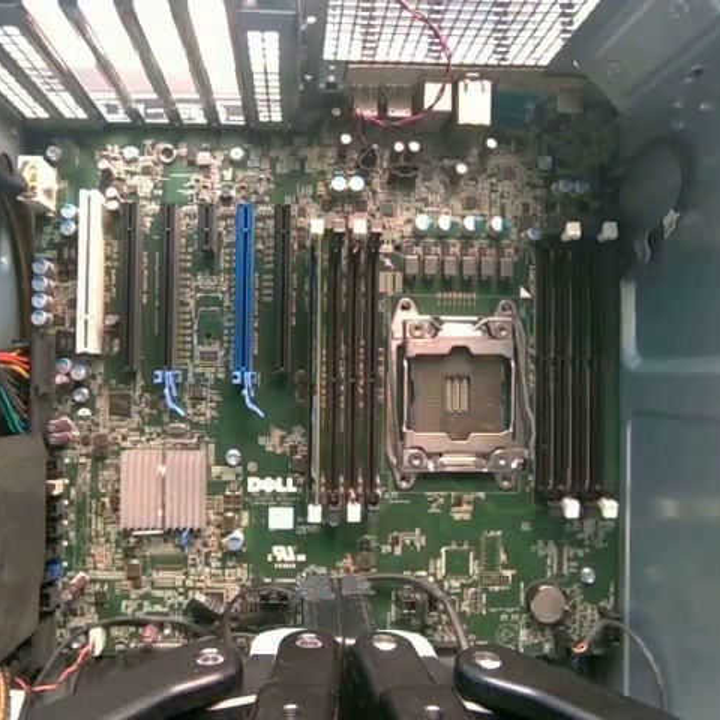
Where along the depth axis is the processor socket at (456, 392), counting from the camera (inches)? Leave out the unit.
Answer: 12.8
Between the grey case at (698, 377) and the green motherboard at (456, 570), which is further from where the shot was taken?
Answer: green motherboard
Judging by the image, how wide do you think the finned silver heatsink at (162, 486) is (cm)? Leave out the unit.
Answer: 4.5
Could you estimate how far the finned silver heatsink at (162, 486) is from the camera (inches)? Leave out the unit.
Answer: 12.4
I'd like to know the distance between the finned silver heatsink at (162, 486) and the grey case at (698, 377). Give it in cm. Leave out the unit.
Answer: 26.7
